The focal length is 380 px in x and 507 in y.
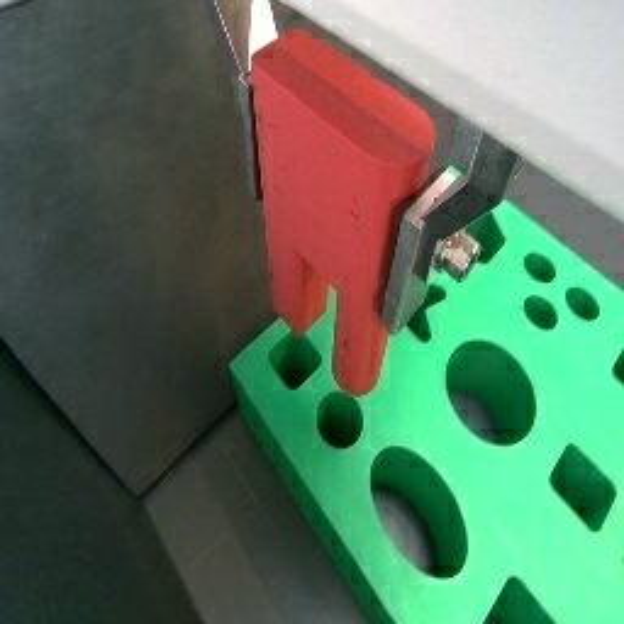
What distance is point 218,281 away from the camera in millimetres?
257

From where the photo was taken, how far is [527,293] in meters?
0.257

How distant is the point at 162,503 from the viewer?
0.798 feet

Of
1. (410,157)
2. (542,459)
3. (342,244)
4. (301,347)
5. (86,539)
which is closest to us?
(410,157)

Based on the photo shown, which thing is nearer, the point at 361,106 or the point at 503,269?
the point at 361,106

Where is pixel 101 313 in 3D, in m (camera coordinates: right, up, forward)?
(-0.119, 0.001, 0.222)

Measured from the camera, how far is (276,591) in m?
0.222

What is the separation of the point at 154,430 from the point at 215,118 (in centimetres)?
15.7

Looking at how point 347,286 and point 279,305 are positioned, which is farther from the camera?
point 279,305

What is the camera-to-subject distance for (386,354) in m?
0.235

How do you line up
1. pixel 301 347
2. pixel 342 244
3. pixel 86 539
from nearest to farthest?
pixel 342 244 → pixel 86 539 → pixel 301 347

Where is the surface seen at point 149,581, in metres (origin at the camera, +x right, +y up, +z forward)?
(-0.080, -0.104, 0.196)

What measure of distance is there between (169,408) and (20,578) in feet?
0.391

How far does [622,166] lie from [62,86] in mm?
246

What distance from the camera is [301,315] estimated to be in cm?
18.6

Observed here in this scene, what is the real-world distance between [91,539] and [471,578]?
0.180 metres

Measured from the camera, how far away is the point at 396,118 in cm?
10.9

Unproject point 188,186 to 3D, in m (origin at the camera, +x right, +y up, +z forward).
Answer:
(-0.074, 0.061, 0.243)

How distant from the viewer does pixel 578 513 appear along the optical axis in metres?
0.223

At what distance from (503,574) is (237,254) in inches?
8.08

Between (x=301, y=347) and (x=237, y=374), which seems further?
(x=301, y=347)

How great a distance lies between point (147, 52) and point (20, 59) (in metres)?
0.064

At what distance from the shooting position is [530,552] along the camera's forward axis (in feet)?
0.608
